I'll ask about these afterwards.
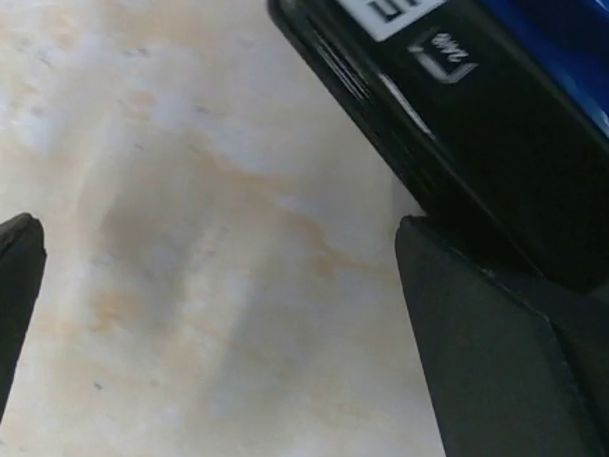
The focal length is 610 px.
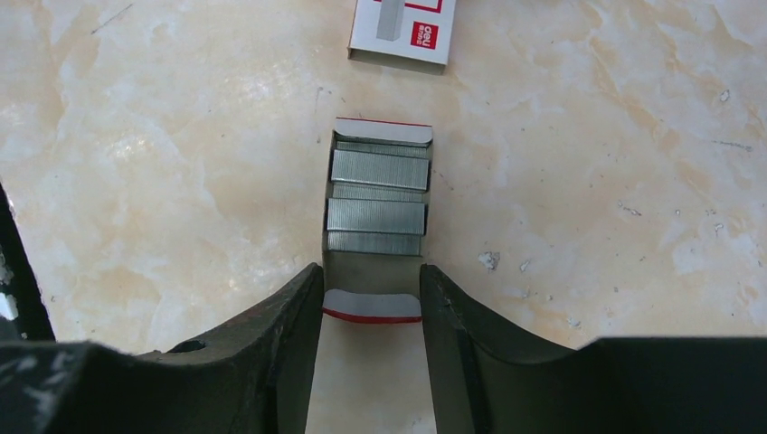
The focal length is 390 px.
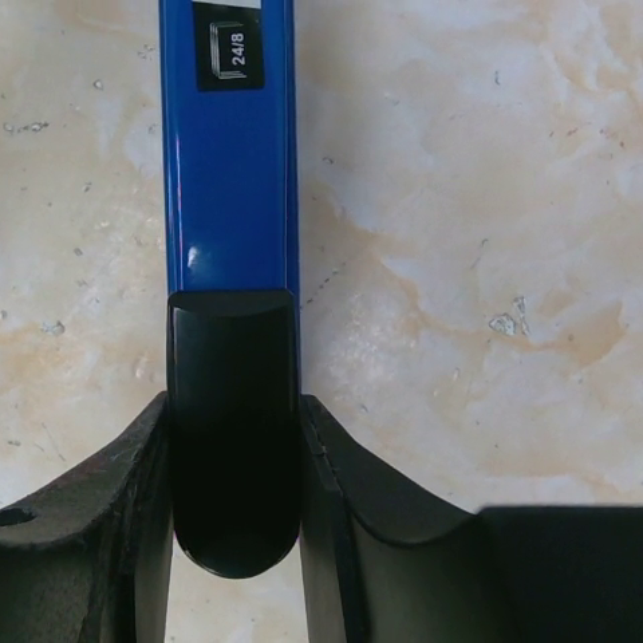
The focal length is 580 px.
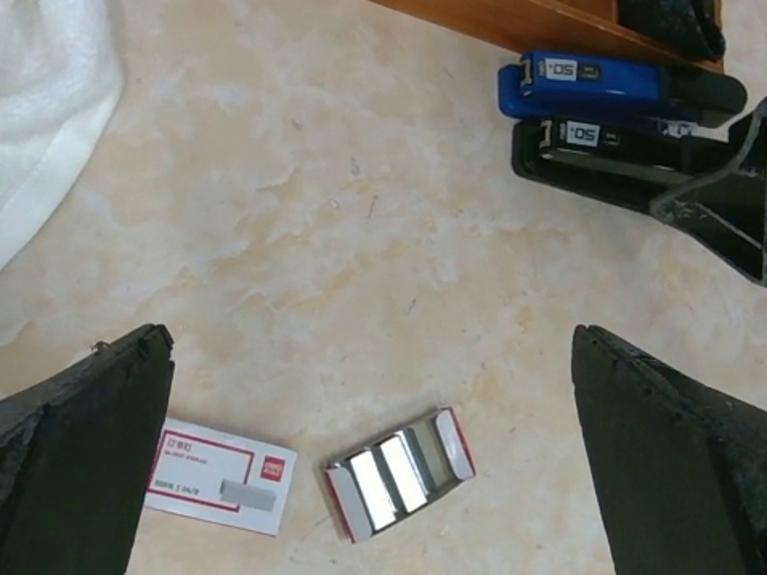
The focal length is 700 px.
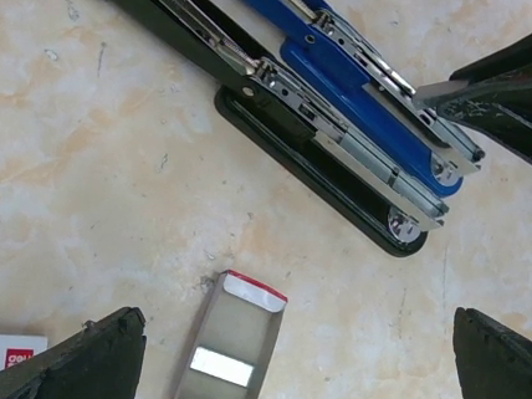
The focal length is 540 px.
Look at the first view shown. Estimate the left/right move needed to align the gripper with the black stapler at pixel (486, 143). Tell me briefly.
4.8 centimeters right, approximately.
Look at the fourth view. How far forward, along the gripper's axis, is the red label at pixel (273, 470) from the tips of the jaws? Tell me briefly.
About 4.8 centimeters.
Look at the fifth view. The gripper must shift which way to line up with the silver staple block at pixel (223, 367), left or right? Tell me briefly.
That's left.
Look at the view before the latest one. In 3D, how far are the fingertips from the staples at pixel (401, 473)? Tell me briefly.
I estimate 21.5 centimeters.
